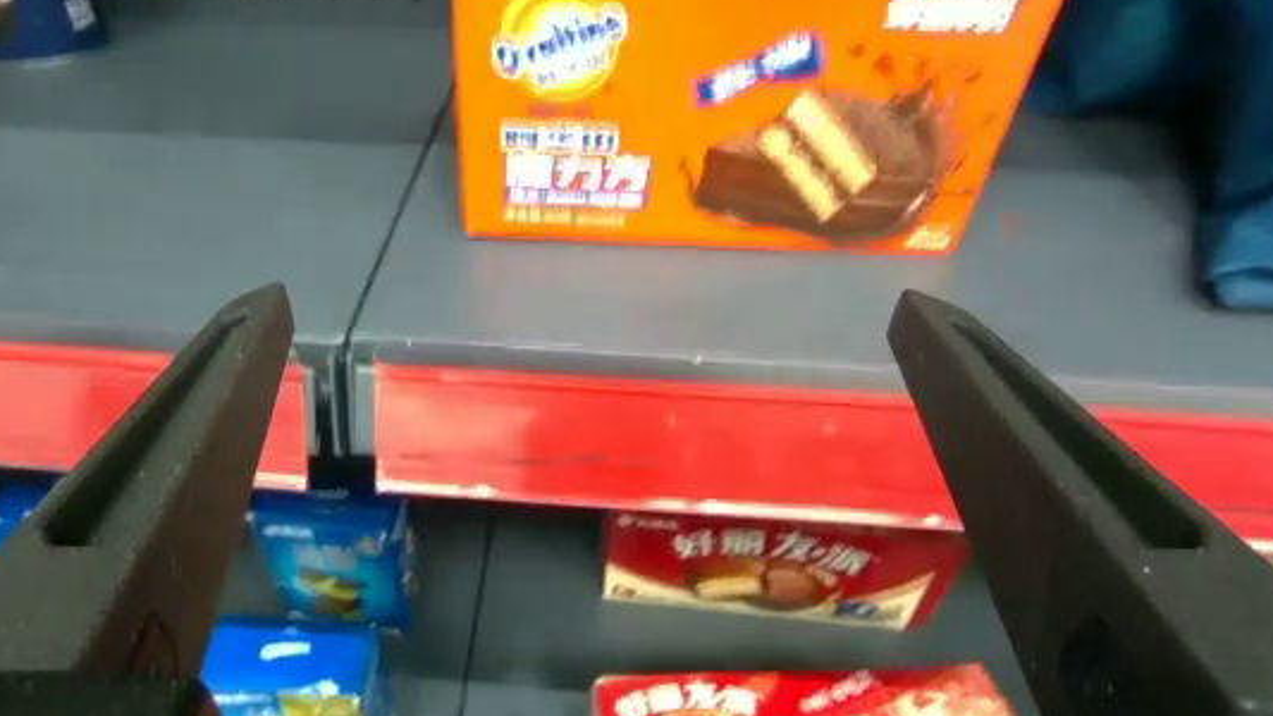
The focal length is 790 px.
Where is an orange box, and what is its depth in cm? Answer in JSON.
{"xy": [760, 72], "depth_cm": 25.0}
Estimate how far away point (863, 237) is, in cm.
29.0
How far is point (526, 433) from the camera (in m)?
0.24
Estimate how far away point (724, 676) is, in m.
0.48
